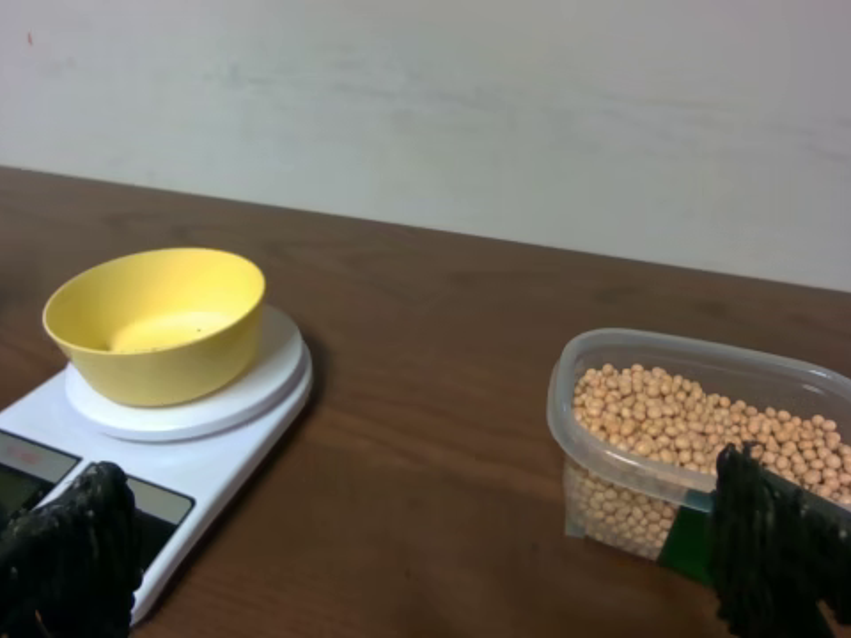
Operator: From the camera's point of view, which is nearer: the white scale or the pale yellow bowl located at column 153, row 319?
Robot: The white scale is in front.
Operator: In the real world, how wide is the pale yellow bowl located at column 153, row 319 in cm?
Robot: roughly 11.1 centimetres
